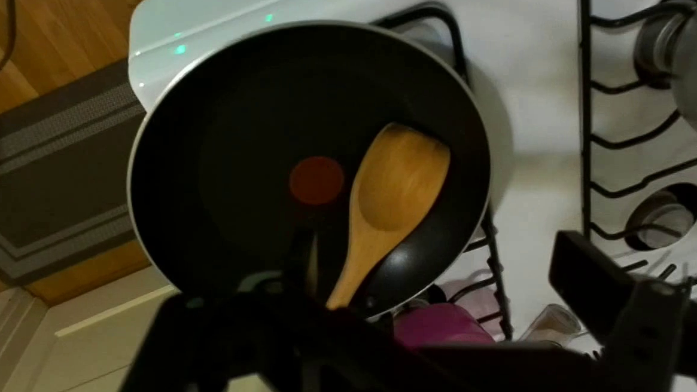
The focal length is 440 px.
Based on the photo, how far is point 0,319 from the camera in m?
1.349

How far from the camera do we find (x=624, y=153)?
442 mm

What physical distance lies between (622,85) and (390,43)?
25.1cm

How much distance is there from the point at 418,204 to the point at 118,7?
1.064m

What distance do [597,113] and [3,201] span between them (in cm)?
154.0

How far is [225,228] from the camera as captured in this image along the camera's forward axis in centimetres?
36.9

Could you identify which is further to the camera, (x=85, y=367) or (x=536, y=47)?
(x=85, y=367)

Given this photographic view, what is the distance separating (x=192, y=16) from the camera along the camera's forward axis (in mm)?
333

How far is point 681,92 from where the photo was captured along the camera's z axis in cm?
33.8

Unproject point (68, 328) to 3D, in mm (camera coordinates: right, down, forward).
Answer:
(-891, 424, 1397)

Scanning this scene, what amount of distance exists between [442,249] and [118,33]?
108.5 cm

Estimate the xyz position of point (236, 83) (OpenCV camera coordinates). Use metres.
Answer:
(-0.077, -0.077, 0.300)

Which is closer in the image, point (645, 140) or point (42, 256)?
point (645, 140)

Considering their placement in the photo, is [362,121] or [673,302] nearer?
[673,302]

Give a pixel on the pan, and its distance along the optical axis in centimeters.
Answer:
[233, 132], 32.6 centimeters

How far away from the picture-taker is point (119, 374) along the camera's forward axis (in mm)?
1166

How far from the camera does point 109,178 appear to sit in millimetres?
1309

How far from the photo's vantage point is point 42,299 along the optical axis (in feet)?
4.952
